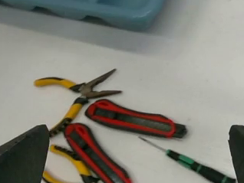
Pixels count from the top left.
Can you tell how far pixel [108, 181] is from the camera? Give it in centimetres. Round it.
41

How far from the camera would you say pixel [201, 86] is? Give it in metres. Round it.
0.44

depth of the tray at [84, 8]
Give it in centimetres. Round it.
45

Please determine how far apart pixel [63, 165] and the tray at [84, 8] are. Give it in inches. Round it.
9

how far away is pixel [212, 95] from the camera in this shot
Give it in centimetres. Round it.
43

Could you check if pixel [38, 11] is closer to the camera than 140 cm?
Yes

